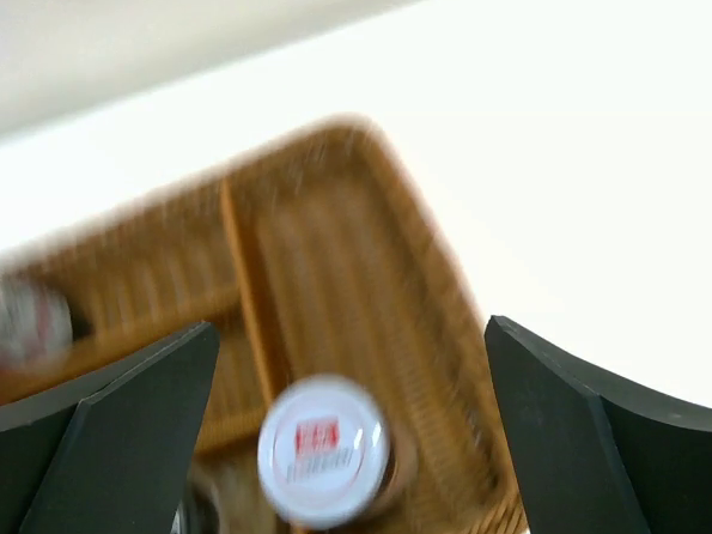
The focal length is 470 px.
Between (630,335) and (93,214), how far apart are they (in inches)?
18.17

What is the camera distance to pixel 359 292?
34.0 cm

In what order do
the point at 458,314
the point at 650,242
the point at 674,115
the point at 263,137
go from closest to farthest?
the point at 458,314 < the point at 650,242 < the point at 674,115 < the point at 263,137

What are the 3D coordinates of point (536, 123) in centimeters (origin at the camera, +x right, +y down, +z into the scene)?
(14.5, -11.5, 37.4)

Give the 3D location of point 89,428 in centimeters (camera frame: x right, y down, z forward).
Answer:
(-4.6, 2.8, 8.1)

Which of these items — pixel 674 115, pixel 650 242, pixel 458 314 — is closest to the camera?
pixel 458 314

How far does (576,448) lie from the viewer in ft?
0.278

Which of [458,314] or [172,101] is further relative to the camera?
[172,101]

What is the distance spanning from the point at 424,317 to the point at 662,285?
157mm

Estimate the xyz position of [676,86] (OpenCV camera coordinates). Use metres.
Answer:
(0.251, -0.141, 0.358)

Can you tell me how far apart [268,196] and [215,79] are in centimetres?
18.7

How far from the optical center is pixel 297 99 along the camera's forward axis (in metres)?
0.447

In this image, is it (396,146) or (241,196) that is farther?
(396,146)

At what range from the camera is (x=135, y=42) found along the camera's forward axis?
49.1cm

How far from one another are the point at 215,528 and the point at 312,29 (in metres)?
0.454

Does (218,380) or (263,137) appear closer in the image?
(218,380)

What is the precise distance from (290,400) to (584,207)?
0.824 ft

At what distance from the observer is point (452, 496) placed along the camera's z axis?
0.273 m

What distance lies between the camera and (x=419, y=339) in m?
0.316

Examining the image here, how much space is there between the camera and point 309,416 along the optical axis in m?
0.214

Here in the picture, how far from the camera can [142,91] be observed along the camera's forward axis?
1.667 feet

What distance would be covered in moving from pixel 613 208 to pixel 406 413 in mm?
206

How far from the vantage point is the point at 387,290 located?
0.336 metres
